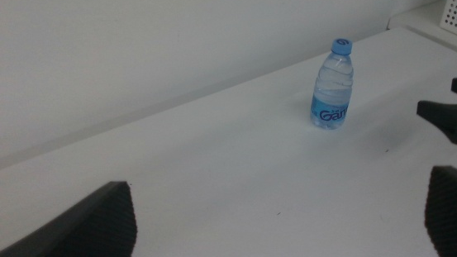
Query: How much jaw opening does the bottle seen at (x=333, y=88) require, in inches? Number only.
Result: 2.4
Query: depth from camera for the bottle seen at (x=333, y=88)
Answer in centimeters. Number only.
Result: 61.5
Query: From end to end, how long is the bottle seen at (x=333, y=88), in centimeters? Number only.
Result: 15.6
